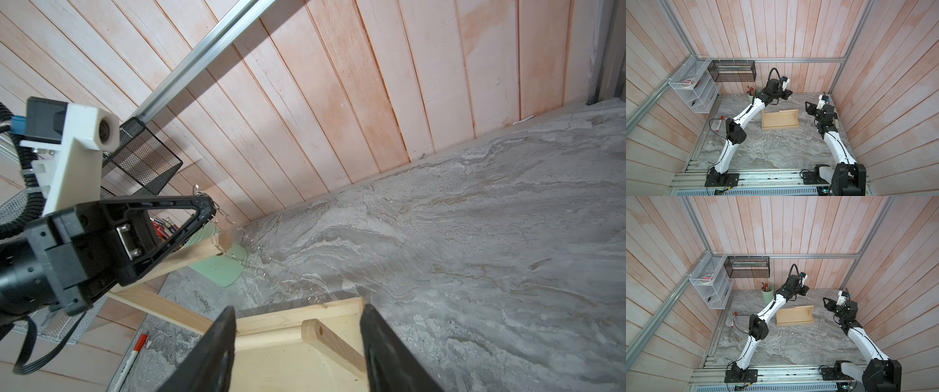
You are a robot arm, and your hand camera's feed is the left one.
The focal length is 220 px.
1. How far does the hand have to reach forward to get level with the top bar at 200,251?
110 millimeters.
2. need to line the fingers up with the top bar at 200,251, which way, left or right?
Left.
